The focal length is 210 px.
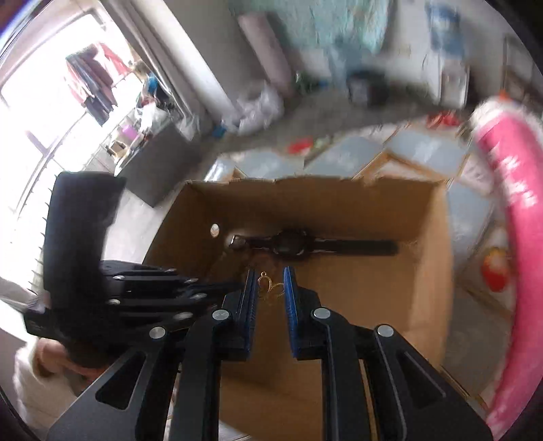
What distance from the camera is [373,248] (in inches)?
10.93

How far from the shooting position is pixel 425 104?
1.067 m

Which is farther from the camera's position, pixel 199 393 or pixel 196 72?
pixel 196 72

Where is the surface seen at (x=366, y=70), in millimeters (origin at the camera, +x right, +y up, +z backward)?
(769, 1222, -1189)

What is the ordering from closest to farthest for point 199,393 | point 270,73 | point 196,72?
point 199,393, point 196,72, point 270,73

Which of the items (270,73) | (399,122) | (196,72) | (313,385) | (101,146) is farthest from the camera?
(101,146)

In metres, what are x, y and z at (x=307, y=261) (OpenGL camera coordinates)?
(0.061, -0.059, -0.326)

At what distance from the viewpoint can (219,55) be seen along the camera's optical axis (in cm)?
127.0

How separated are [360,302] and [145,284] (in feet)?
0.854

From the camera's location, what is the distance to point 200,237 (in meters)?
0.356

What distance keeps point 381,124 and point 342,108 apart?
13.79 inches

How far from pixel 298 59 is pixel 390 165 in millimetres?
1833

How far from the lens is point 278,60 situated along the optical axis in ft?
4.645

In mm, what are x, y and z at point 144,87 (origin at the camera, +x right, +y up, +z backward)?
(-1265, 1392, -1484)

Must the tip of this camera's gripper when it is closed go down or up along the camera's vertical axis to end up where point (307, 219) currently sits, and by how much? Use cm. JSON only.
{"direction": "up", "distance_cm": 4.4}

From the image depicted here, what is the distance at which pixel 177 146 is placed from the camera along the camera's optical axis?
1.436 metres

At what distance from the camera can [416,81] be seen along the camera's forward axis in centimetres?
113.5

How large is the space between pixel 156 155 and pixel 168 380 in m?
1.663

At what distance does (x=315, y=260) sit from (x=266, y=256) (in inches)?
3.51

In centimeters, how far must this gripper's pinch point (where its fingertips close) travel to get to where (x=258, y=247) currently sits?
24.7

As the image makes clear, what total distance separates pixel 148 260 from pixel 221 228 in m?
0.161

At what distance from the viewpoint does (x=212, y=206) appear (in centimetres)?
36.4

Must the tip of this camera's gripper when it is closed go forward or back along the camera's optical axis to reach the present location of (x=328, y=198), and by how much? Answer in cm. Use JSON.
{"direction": "forward", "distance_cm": 12.1}

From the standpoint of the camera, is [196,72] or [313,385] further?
[196,72]

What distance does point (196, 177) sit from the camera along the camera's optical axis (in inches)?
60.41

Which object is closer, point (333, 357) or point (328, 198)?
point (333, 357)

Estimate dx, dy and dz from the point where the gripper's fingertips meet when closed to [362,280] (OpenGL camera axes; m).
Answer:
(0.132, -0.043, -0.140)
